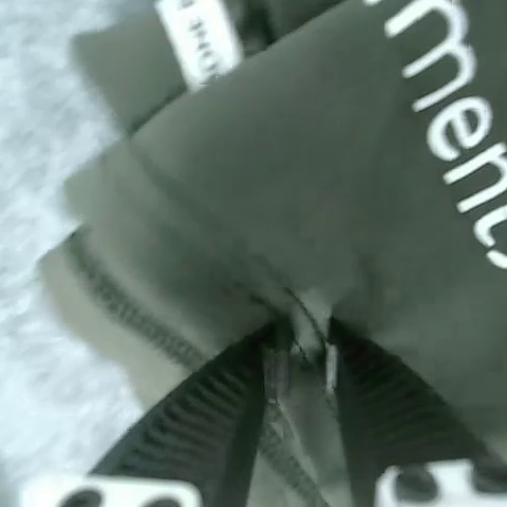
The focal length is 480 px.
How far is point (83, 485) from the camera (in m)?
0.073
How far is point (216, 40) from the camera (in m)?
0.095
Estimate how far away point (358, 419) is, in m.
0.093
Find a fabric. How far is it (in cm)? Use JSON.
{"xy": [430, 189], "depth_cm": 10.5}
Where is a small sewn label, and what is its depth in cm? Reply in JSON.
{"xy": [207, 50], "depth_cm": 9.6}
